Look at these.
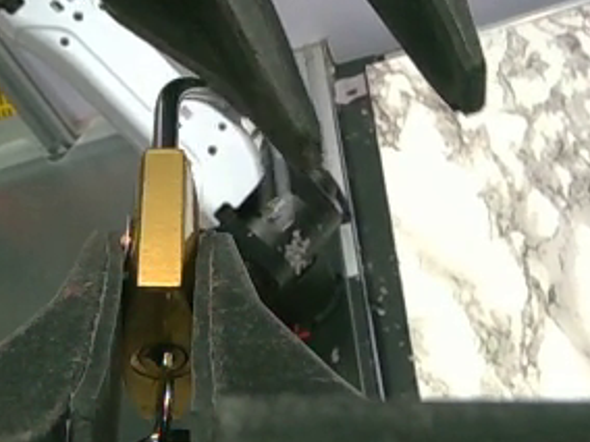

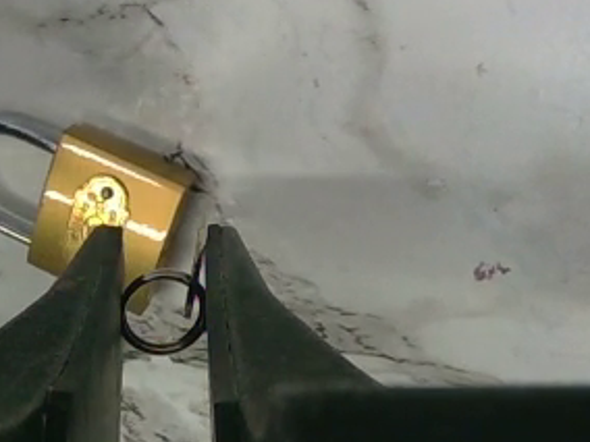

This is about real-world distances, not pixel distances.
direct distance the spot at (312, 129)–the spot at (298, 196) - 16 mm
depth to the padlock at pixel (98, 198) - 180 mm
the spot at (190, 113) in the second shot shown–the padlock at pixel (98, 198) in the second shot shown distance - 28 mm
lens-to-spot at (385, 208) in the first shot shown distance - 684 mm
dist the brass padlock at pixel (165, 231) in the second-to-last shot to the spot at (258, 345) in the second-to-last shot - 40 mm
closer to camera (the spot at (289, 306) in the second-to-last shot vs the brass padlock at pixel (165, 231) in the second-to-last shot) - the brass padlock at pixel (165, 231) in the second-to-last shot
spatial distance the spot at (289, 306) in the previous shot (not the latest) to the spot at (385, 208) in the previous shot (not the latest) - 132 mm
